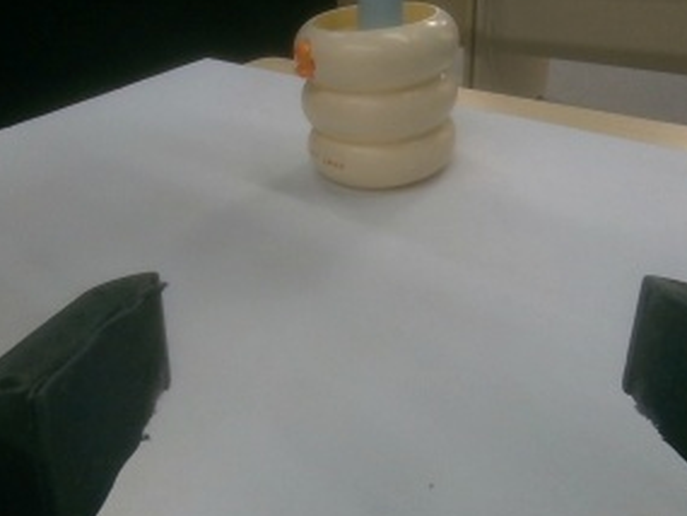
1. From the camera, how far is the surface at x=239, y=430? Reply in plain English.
About 20.4 cm from the camera.
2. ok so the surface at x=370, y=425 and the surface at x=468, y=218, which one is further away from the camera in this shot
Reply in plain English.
The surface at x=468, y=218 sits farther back.
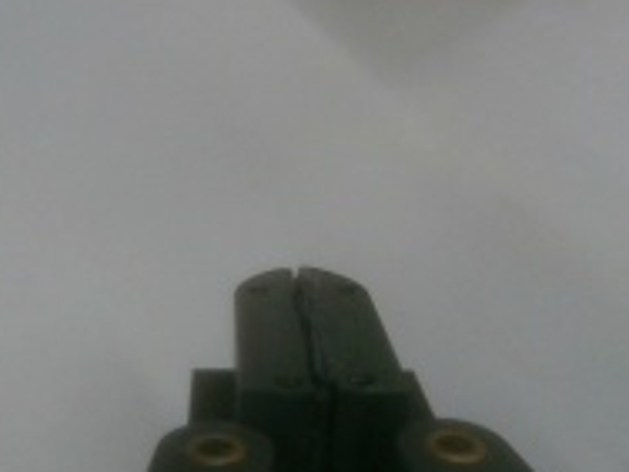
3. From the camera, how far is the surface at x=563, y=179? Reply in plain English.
About 19.9 cm from the camera.
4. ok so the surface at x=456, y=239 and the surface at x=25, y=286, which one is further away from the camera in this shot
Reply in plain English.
The surface at x=456, y=239 sits farther back.
